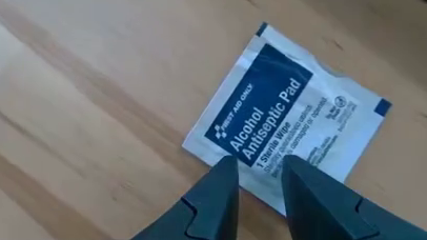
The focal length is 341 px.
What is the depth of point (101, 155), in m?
0.110
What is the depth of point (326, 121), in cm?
10.8
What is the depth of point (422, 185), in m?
0.106
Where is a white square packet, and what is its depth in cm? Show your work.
Position in the image: (284, 120)
Endpoints: (222, 83), (351, 168)
Apparent size = sqrt((351 - 222)**2 + (168 - 83)**2) = 154 px
Physical size ~ 4.9 cm
Depth = focal length * physical size / apparent size = 341 * 4.9 / 154 = 10.9 cm
